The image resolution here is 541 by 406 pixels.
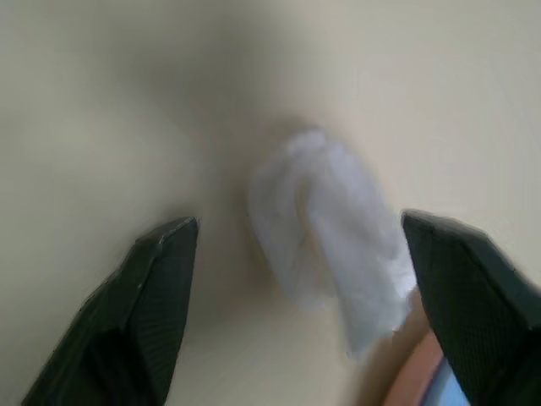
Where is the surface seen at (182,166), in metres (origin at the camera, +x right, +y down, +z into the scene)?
(-0.027, -0.011, 0.106)

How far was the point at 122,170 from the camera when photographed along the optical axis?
0.319 ft

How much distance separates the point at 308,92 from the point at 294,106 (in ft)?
0.033

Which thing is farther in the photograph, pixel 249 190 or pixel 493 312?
pixel 249 190

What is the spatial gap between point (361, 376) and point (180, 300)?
7.8cm

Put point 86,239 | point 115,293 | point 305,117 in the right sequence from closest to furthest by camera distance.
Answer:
1. point 115,293
2. point 86,239
3. point 305,117

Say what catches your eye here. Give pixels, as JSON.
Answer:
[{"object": "crumpled white wad", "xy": [329, 228]}]

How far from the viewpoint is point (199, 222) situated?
0.104 metres

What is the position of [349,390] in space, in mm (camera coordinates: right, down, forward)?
(29, 66, 116)

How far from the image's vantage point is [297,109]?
129 millimetres

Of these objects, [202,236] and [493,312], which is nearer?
[493,312]

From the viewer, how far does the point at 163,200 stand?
10.1cm

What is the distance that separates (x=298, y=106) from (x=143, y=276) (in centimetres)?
9.1

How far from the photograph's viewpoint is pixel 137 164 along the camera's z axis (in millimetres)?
99

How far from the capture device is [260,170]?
115mm

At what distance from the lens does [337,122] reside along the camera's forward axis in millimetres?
138

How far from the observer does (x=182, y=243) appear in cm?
8.4

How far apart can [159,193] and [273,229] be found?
38 mm
